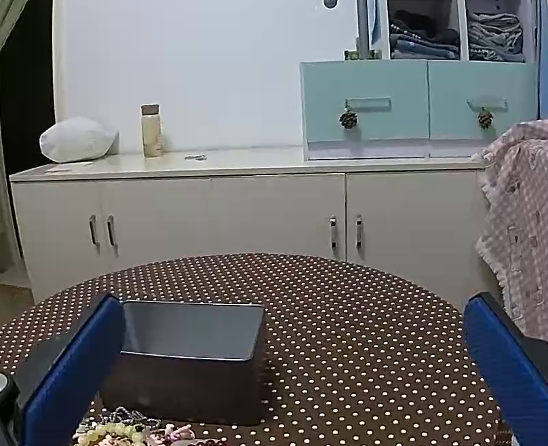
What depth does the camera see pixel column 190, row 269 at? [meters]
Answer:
0.64
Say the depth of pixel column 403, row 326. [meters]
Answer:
0.44
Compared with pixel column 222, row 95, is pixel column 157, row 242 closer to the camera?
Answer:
yes
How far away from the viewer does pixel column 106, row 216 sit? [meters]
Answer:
1.24
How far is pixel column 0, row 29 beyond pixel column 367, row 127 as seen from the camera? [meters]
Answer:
0.59
